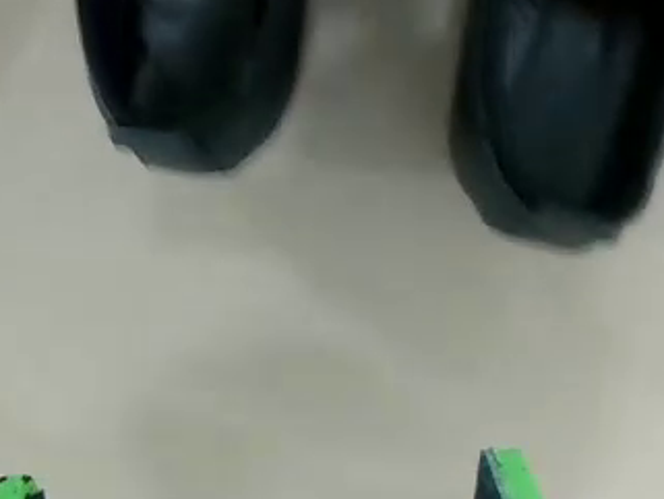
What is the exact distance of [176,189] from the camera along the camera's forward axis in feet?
1.015

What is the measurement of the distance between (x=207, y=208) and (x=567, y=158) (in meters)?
0.158

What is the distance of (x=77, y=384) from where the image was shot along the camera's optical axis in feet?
1.119

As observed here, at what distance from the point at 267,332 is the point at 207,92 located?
14.4cm

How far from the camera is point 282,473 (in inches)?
13.61

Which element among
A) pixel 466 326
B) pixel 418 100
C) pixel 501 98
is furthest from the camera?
pixel 466 326

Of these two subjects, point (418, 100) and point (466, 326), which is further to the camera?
point (466, 326)

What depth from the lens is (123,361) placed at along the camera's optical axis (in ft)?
1.098

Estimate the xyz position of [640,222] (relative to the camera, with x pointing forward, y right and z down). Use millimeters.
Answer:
(297, 129, -13)

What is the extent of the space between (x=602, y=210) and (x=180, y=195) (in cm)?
17.6

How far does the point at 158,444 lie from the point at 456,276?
0.162m

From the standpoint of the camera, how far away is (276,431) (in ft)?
1.114

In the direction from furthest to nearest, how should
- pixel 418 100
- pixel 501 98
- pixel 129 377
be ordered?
pixel 129 377
pixel 418 100
pixel 501 98

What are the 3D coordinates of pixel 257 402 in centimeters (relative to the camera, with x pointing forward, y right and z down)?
(33.5, -3.3, 6.9)

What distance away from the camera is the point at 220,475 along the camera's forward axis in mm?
349

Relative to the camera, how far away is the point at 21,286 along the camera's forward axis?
32.9 centimetres

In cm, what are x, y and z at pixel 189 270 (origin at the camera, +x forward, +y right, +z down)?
(32.0, -6.1, 0.9)

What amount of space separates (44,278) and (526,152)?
0.224 metres

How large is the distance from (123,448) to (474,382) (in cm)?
17.2

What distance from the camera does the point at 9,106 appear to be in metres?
0.304

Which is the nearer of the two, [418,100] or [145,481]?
[418,100]

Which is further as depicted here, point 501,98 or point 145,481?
point 145,481

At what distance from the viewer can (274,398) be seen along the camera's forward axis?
0.334 m
